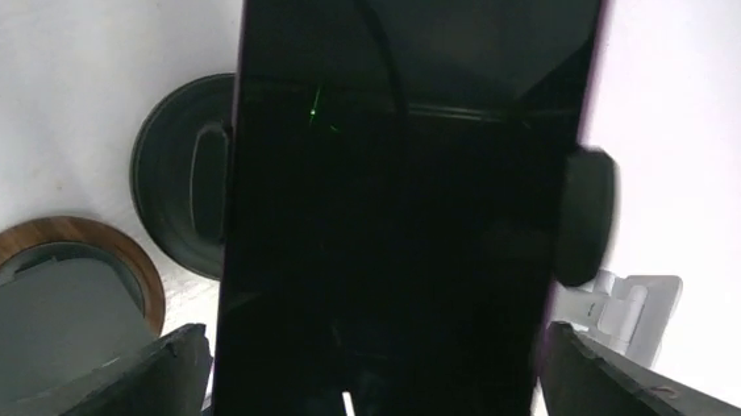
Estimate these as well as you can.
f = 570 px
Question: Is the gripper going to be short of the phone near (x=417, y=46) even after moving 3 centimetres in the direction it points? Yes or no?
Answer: No

